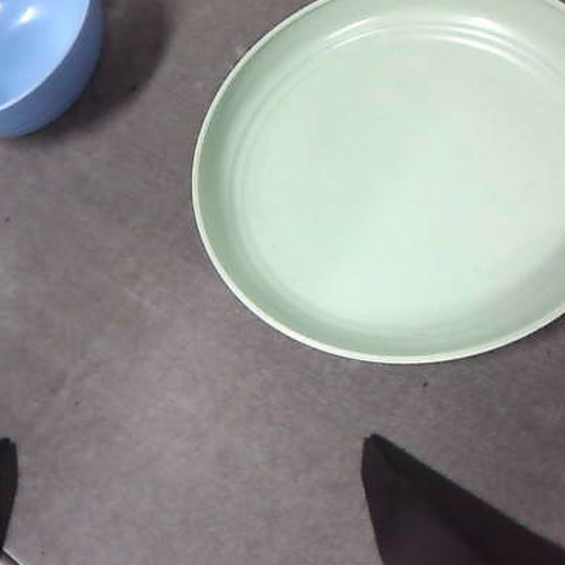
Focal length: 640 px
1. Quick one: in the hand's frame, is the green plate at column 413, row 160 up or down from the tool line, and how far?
23 mm up
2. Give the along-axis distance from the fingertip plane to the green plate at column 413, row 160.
221 mm
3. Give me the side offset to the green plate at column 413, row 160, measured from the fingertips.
111 mm right
